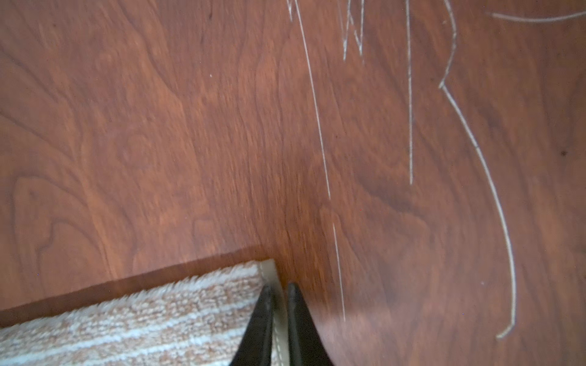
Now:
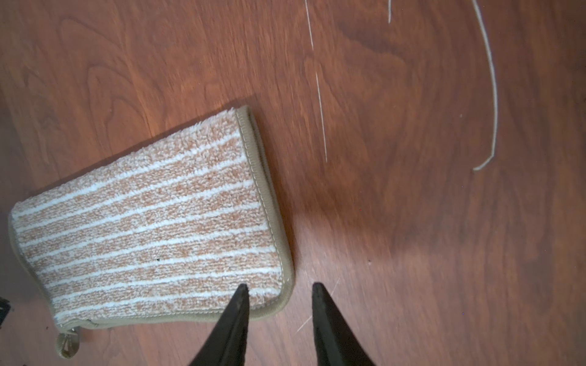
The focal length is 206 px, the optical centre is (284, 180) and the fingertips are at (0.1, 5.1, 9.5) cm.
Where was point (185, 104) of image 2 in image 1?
[164, 240]
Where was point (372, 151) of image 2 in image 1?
[395, 313]
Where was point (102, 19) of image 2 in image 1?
[48, 121]
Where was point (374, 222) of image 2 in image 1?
out of view
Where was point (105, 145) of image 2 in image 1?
[33, 280]
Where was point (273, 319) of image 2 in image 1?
out of view
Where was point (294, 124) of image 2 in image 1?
[307, 277]
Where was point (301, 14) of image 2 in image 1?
[317, 160]
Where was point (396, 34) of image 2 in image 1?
[418, 196]
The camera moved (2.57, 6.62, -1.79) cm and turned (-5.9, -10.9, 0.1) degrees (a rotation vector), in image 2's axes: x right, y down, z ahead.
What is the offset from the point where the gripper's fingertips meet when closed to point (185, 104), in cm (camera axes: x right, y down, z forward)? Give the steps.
Same point in image 1: (164, 240)
Lens distortion: small, but non-square pixels can throw off triangulation
Depth: about 14.0 cm
Right of the camera: about -6.7 cm
Down from the camera: about -4.8 cm
Offset = (right, down, depth) - fingertips = (-6.7, -4.8, 14.0) - (0.1, 5.1, 9.5) = (-6.8, -9.9, 4.5) cm
Between the fingers? no
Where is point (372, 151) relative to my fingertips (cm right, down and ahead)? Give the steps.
Same point in image 1: (395, 313)
Lens distortion: small
Without the rotation = (395, 313) rotated by (5.9, 10.9, -0.1) degrees = (443, 299)
Shift in y = 299 - 151 = 148 px
Pixels from centre = 299 - 180 = 119 px
Depth = (focal length * move down - pixels from centre * move ahead) / shift = (206 * 6.62 - 119 * (-1.79)) / 148 = (1363.72 - (-213.01)) / 148 = 1576.73 / 148 = 10.7 cm
Right of the camera = (x - centre x) * depth / focal length = (372 - 284) * 10.7 / 206 = 4.6 cm
Down from the camera = (y - centre y) * depth / focal length = (151 - 180) * 10.7 / 206 = -1.5 cm
Offset = (right, down, depth) - fingertips = (4.6, -1.5, 10.7) - (0.1, 5.1, 9.5) = (4.5, -6.6, 1.2) cm
Between the fingers? no
